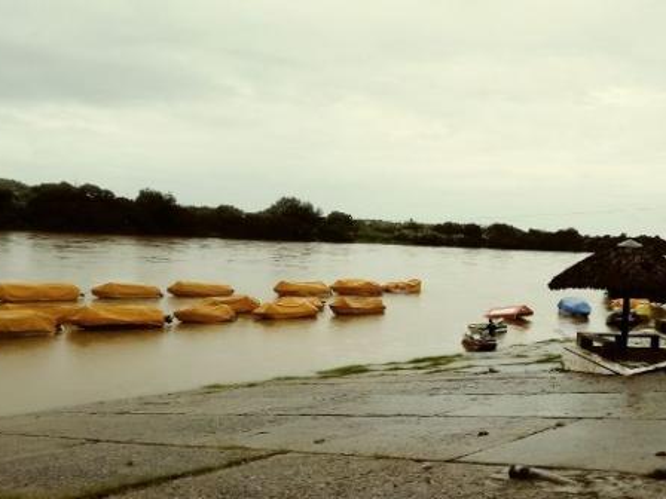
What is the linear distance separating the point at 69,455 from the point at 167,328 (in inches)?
1070

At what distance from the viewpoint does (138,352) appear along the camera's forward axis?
2891cm

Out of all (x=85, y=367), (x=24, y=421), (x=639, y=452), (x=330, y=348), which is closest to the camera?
(x=639, y=452)

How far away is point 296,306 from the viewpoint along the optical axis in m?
41.2

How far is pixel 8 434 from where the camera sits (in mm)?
12321

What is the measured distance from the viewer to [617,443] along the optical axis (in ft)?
23.2

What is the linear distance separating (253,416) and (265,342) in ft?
68.8

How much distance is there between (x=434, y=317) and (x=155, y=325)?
1939 cm

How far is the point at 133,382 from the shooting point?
22.7 metres

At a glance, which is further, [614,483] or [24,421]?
[24,421]

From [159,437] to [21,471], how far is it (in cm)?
249

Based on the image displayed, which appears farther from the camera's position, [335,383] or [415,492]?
[335,383]

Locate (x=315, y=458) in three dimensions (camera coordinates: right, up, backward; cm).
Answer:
(-18, -227, -754)

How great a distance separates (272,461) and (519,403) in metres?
5.04

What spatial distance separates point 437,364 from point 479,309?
101 ft

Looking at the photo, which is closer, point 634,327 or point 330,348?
point 330,348

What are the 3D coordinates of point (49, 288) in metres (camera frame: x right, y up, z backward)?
(-17.06, -2.38, -42.28)

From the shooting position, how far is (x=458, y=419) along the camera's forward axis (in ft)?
32.2

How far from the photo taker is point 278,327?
38.0m

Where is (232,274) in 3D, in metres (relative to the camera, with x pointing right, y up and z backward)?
(-10.45, -2.56, -72.63)

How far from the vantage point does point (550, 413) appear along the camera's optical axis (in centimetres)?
954

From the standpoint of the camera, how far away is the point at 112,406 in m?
16.3

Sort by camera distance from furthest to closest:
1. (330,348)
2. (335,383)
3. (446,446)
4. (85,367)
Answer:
(330,348) → (85,367) → (335,383) → (446,446)
